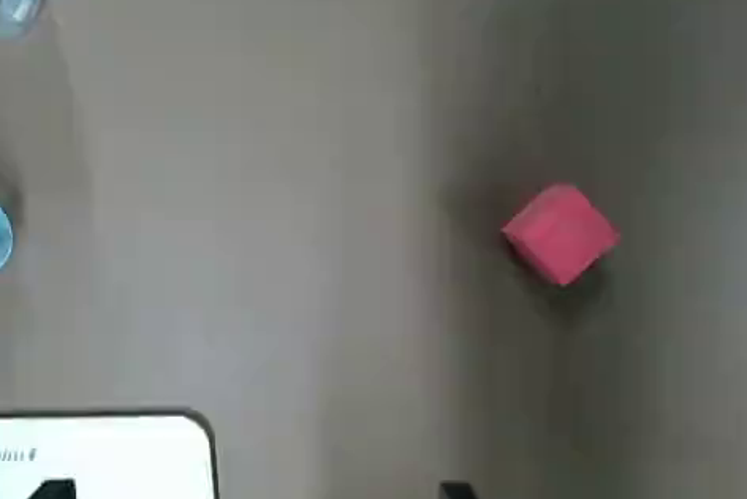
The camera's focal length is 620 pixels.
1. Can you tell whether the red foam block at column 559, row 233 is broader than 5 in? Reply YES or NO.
NO
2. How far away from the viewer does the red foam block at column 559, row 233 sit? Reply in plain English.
The red foam block at column 559, row 233 is at a depth of 51.7 cm.
